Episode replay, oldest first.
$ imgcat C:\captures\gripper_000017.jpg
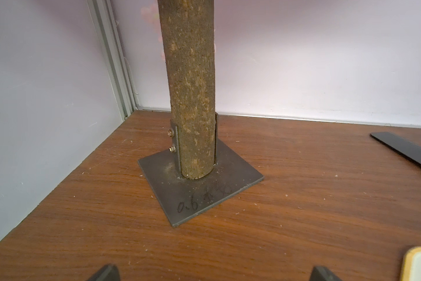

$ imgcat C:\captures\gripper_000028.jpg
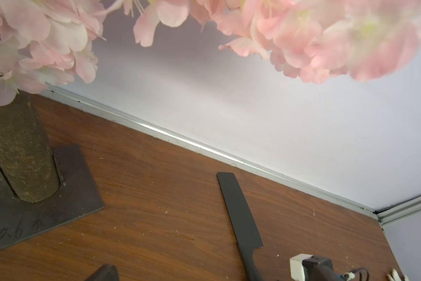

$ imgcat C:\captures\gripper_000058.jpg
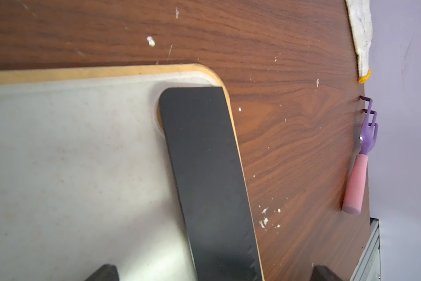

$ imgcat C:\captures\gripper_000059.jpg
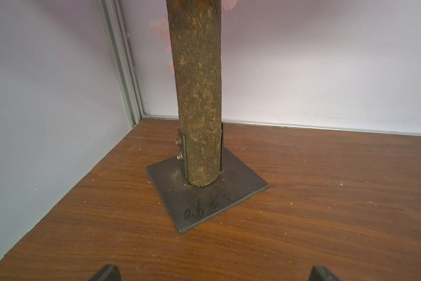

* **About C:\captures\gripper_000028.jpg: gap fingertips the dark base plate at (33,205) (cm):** 34.0
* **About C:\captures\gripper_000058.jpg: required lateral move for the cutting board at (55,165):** left
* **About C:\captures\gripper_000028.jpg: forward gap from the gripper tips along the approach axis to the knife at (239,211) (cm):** 27.6
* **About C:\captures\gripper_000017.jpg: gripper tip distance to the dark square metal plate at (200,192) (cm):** 15.8
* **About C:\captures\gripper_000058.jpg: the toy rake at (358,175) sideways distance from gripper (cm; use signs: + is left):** -23.3
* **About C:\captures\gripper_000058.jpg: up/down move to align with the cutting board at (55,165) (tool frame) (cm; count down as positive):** -4.6
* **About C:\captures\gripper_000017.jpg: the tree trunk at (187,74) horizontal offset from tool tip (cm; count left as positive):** 2.5
